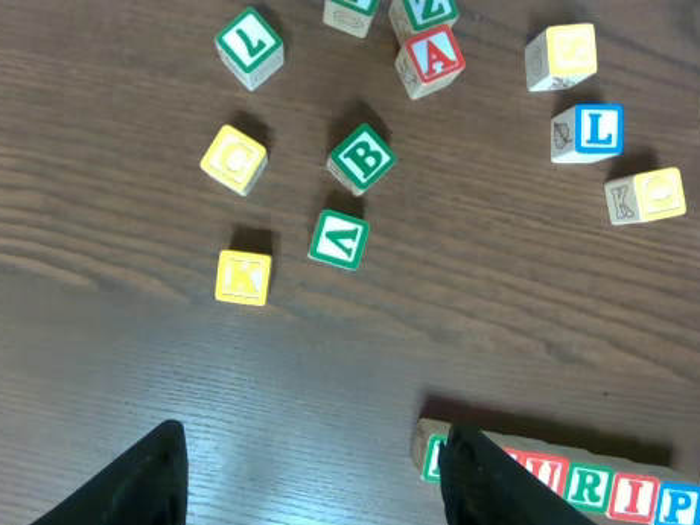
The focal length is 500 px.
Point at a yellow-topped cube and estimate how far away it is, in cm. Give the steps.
Pixel: (235, 160)
Endpoints: (212, 146), (259, 174)
Size in pixels = √((259 − 212)² + (174 − 146)²) = 55 px
Physical size ≈ 3.2 cm
Distance from the camera = focal length × physical size ÷ size in pixels = 500 × 3.2 ÷ 55 = 29.1 cm
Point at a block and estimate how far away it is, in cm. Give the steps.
Pixel: (248, 40)
Endpoints: (230, 67), (273, 29)
Size in pixels = √((273 − 230)² + (67 − 29)²) = 57 px
Physical size ≈ 3.4 cm
Distance from the camera = focal length × physical size ÷ size in pixels = 500 × 3.4 ÷ 57 = 29.8 cm
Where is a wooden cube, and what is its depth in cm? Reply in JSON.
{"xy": [559, 52], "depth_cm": 29.7}
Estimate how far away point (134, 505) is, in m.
0.069
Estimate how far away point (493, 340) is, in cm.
33.2
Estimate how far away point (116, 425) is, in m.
0.324
